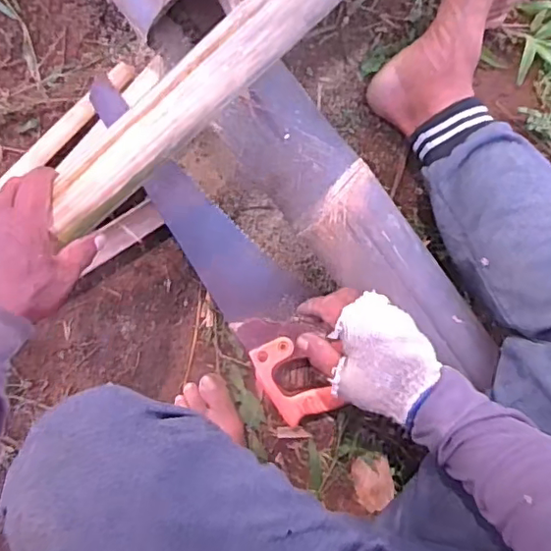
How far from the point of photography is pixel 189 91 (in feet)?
1.536

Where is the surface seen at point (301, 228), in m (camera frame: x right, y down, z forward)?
(0.026, -0.049, 0.590)

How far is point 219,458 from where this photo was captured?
0.361 metres

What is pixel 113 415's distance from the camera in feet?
1.064

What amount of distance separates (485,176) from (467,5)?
189 mm

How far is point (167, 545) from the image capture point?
30.2 centimetres

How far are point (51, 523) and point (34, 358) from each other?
45.2cm

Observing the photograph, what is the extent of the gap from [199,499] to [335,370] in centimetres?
20.8

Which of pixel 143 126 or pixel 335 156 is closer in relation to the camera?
pixel 143 126

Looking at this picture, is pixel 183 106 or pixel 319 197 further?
pixel 319 197

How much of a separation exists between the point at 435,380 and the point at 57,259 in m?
0.337

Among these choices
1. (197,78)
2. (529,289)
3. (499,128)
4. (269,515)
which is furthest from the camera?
(499,128)

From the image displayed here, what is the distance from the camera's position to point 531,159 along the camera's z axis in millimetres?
592

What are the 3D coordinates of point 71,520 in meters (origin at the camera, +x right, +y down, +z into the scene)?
(-0.107, 0.128, 0.291)

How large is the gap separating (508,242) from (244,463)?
339mm

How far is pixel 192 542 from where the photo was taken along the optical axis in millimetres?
317

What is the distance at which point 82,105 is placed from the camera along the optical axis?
0.664 metres

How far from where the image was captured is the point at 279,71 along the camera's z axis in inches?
22.67

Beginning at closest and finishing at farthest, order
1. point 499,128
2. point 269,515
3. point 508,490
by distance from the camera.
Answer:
1. point 269,515
2. point 508,490
3. point 499,128

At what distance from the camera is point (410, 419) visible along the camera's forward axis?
0.483 metres

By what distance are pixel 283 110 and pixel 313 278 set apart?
0.218 metres

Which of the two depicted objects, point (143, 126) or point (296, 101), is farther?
point (296, 101)

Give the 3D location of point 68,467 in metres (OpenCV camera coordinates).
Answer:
(-0.112, 0.103, 0.301)
